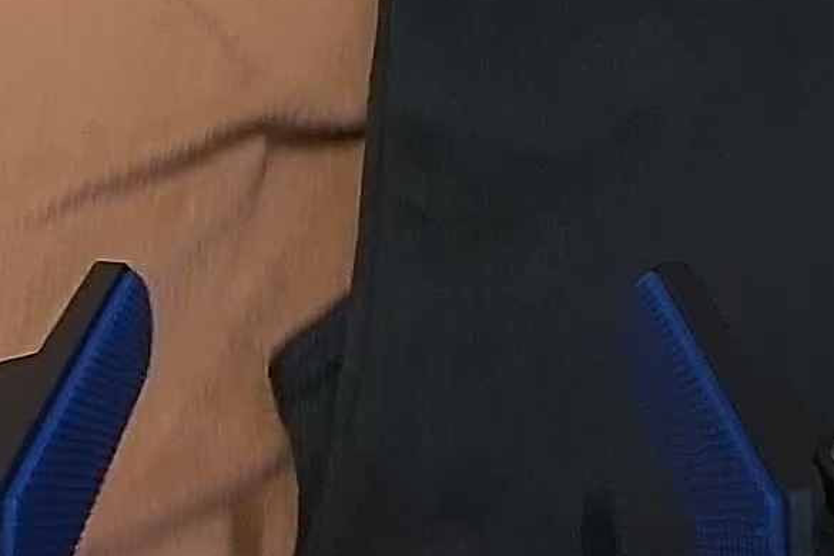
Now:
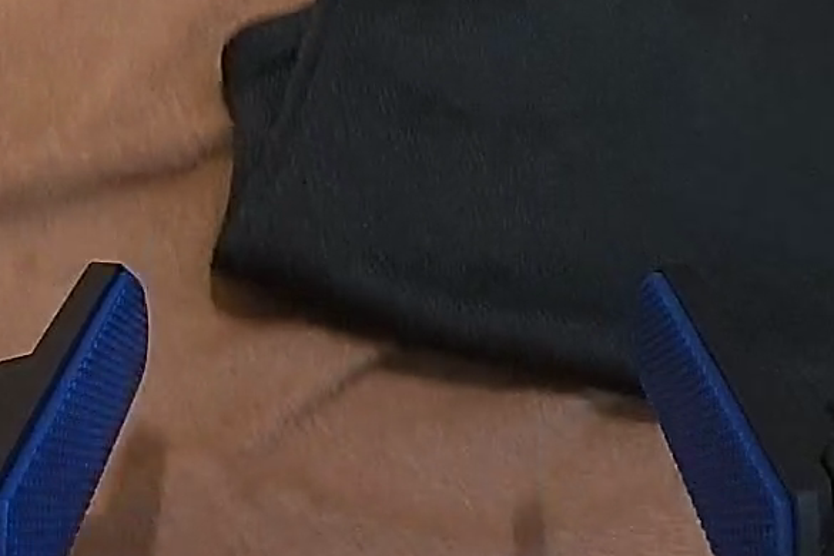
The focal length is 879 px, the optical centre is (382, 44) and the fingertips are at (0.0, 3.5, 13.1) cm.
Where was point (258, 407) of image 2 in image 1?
out of view
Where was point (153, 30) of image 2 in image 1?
[198, 349]
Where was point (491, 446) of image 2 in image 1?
out of view
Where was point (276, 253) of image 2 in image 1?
out of view
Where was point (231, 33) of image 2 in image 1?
[276, 342]
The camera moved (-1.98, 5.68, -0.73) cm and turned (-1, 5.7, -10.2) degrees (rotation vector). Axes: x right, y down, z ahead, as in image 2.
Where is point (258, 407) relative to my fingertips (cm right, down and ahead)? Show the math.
Match in image 1: out of view, so can't triangulate
Estimated depth ≈ 15.0 cm
Right of the camera ≈ -2.3 cm
Down from the camera ≈ 6.6 cm
Offset = (right, down, depth) - fingertips = (-2.3, 6.6, 15.0) - (0.0, 3.5, 13.1) = (-2.3, 3.1, 1.9) cm
Between the fingers? no
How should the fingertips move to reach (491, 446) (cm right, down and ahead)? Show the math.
Match in image 1: out of view, so can't triangulate
Estimated depth ≈ 16.1 cm
Right of the camera ≈ 2.2 cm
Down from the camera ≈ 8.0 cm
Offset = (right, down, depth) - fingertips = (2.2, 8.0, 16.1) - (0.0, 3.5, 13.1) = (2.2, 4.5, 3.0) cm
Between the fingers? no
